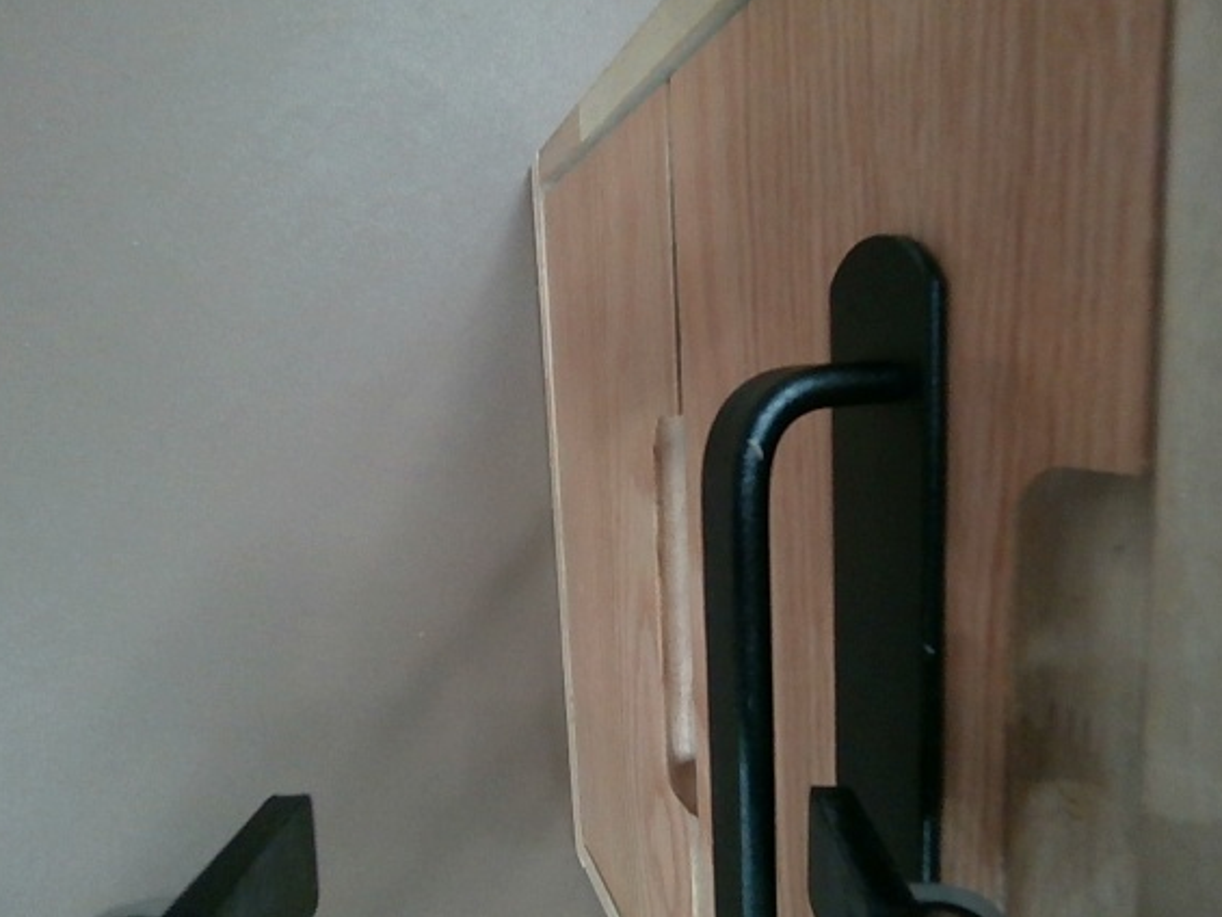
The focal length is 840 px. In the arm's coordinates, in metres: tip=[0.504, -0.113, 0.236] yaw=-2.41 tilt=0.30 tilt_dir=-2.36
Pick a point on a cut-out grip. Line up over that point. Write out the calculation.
Cut-out grip: at (671, 615)
Spot straight below the gripper: (441, 548)
Gap right in the picture ~ 0.052 m
Gap up in the picture ~ 0.004 m
Picture right, in the arm's axes = (cos(yaw), sin(yaw)) = (cos(-2.41), sin(-2.41)) = (-0.744, -0.668)
Picture up, in the arm's axes = (-sin(yaw), cos(yaw)) = (0.668, -0.744)
Move = gap right * picture right + gap up * picture up = 0.052 * (-0.744, -0.668) + 0.004 * (0.668, -0.744) = (-0.036, -0.038) m
New position = tip + move = (0.504, -0.113) + (-0.036, -0.038) = (0.468, -0.151) m
Length of the move = sqrt((-0.036)**2 + (-0.038)**2) = 0.052 m
Lined up before moving (within 0.02 m)? 0.052 >= 0.02, so no
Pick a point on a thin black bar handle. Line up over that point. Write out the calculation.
Thin black bar handle: at (738, 699)
Spot straight below the gripper: (441, 548)
Gap right in the picture ~ 0.023 m
Gap up in the picture ~ 0.024 m (measured parallel to the ground, though from here the point appears below the landing spot)
Picture right, in the arm's axes = (cos(yaw), sin(yaw)) = (cos(-2.41), sin(-2.41)) = (-0.744, -0.668)
Picture up, in the arm's axes = (-sin(yaw), cos(yaw)) = (0.668, -0.744)
Move = gap right * picture right + gap up * picture up = 0.023 * (-0.744, -0.668) + 0.024 * (0.668, -0.744) = (-0.001, -0.033) m
New position = tip + move = (0.504, -0.113) + (-0.001, -0.033) = (0.503, -0.146) m
Length of the move = sqrt((-0.001)**2 + (-0.033)**2) = 0.033 m
Lined up before moving (within 0.02 m)? 0.033 >= 0.02, so no
